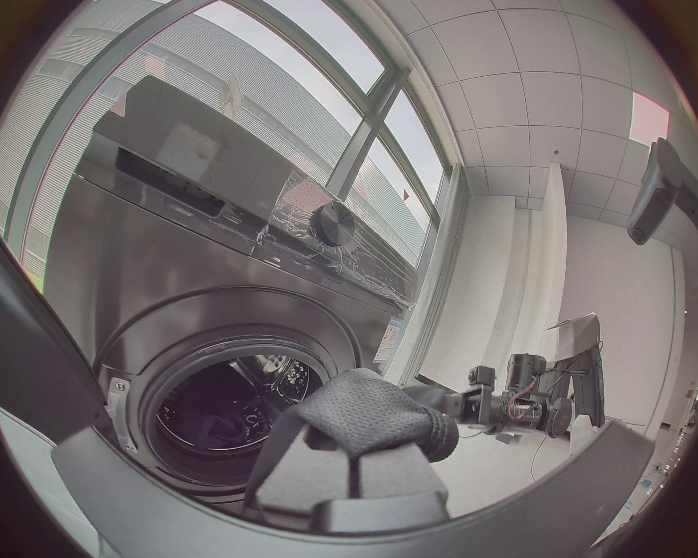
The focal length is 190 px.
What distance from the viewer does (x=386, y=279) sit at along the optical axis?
13.49 inches

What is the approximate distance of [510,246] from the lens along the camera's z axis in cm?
201.7

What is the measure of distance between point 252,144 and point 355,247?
0.626ft

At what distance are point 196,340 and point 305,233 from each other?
17.4 cm

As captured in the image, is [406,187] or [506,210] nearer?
[406,187]

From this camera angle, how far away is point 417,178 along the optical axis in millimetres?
1705

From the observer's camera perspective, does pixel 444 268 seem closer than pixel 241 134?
No

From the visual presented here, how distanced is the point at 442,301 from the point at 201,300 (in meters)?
2.456

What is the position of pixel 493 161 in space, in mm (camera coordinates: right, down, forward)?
(1824, -1489, 1773)

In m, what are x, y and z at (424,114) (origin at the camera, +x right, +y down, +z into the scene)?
(0.844, -1.826, 1.595)

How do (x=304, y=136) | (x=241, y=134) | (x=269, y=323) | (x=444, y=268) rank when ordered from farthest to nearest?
1. (x=444, y=268)
2. (x=304, y=136)
3. (x=269, y=323)
4. (x=241, y=134)

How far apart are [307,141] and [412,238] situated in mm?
1439

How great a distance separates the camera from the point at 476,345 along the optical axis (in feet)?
6.406

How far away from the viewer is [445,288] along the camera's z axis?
2.224m

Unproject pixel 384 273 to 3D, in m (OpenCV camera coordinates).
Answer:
(0.063, -0.009, 0.337)

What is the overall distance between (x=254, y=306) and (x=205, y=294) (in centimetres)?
5.7

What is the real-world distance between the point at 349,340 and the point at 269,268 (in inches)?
7.63

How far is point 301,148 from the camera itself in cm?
96.1

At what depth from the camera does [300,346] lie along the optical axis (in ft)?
0.852

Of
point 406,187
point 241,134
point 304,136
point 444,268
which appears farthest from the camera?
point 444,268

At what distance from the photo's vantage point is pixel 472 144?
1.721 m

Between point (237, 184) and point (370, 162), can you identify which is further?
point (370, 162)

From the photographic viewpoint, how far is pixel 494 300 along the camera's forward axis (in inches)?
77.86
